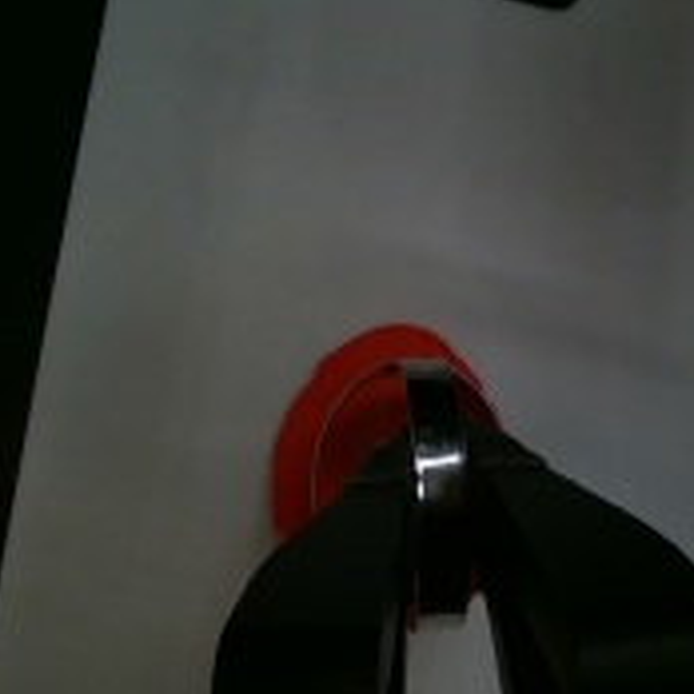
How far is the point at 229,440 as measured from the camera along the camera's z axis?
9.13 inches

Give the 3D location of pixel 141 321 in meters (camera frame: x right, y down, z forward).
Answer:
(-0.076, -0.007, 0.240)

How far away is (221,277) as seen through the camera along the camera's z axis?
242 millimetres

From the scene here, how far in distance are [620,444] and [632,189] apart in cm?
7.8

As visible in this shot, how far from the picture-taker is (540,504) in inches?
3.81

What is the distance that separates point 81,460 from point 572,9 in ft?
0.771

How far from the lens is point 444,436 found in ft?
0.379

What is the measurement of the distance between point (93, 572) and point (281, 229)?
0.115m

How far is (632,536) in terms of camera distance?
0.084 meters

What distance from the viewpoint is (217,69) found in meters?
0.255

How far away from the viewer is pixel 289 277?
241 millimetres

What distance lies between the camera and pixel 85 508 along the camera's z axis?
0.230m

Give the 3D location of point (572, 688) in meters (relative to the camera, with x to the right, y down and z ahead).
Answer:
(0.026, 0.030, 0.070)

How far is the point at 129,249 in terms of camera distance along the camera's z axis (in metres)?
0.244

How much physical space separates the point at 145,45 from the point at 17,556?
15.2cm

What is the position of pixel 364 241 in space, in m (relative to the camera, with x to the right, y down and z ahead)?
(0.007, -0.030, 0.243)

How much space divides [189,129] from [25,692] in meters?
0.163

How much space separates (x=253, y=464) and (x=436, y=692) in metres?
0.090
